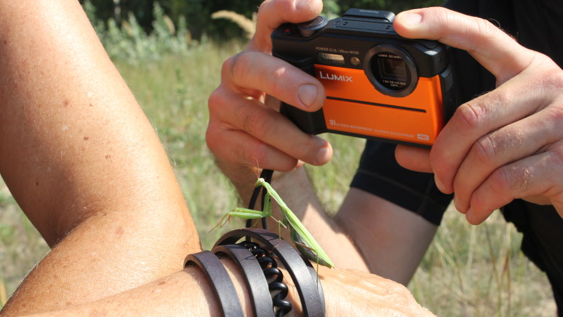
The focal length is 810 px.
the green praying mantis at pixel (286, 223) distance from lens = 18 in
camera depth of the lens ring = 17 in
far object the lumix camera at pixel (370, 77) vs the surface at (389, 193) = the surface at (389, 193)
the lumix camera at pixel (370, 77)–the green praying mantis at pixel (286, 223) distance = 4 in
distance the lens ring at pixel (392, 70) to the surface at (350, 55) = 1 in
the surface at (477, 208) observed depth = 16 in
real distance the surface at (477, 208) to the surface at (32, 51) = 10 in
